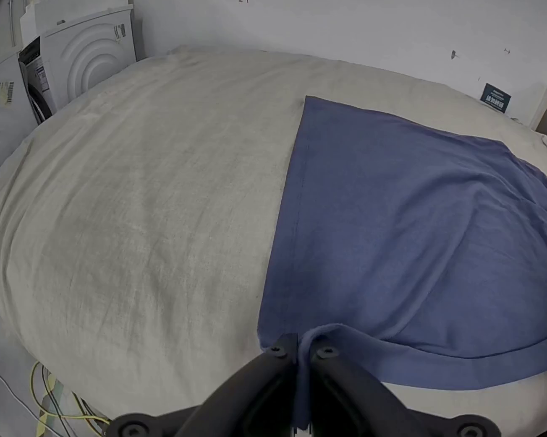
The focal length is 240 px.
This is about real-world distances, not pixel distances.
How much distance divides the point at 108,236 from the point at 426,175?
16.07 inches

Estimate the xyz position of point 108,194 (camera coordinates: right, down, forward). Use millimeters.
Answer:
(-212, -33, 260)

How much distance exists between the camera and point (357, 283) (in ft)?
0.61

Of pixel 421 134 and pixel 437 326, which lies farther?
pixel 421 134

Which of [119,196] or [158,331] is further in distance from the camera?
[119,196]

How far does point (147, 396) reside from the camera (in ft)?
0.41

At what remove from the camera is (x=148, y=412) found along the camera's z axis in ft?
0.39

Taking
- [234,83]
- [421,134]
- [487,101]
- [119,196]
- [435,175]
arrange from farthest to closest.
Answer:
1. [487,101]
2. [234,83]
3. [421,134]
4. [435,175]
5. [119,196]

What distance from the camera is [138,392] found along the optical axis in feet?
0.42

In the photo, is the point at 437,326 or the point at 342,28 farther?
the point at 342,28

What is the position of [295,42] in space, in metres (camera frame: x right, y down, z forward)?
(0.073, -0.811, 0.899)

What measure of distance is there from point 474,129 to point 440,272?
0.53 metres

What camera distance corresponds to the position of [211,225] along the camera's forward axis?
0.744 feet

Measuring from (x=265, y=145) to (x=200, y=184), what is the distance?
0.11 m

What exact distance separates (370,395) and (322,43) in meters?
1.19

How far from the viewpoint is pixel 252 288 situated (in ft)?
0.61

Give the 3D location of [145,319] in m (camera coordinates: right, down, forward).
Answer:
(-0.106, 0.079, 0.166)

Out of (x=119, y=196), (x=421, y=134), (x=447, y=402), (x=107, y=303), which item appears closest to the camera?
(x=447, y=402)

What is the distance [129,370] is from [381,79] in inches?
35.29

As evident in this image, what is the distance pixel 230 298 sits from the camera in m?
0.18

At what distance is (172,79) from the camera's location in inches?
22.09

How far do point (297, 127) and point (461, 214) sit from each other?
10.54 inches

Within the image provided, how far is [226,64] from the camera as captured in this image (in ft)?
2.17
